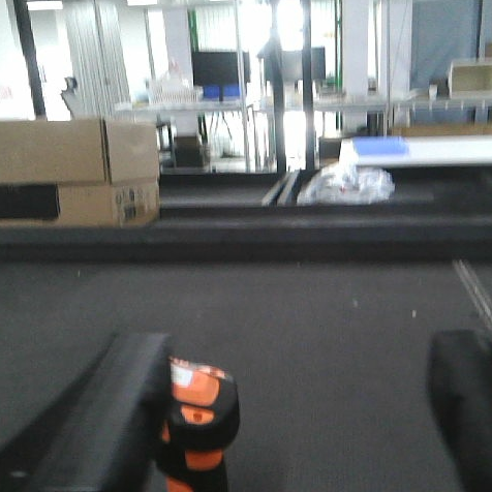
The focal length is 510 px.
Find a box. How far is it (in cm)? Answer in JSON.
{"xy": [89, 151], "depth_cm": 101.2}
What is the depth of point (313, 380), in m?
0.637
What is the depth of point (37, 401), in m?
0.625
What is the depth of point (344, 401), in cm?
59.7
